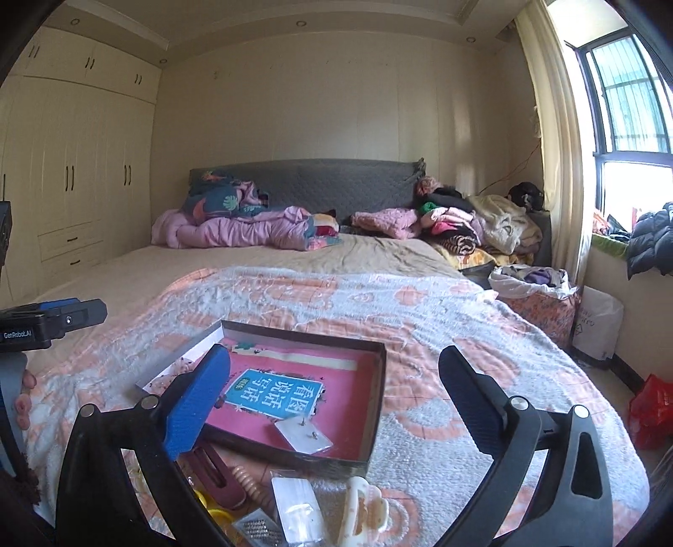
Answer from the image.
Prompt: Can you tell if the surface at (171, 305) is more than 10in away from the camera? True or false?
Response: true

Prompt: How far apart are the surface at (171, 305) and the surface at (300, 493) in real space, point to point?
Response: 22.7in

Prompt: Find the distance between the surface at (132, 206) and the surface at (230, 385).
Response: 110.8in

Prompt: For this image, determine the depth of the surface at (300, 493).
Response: 6.5in

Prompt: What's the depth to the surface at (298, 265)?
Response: 39.4in

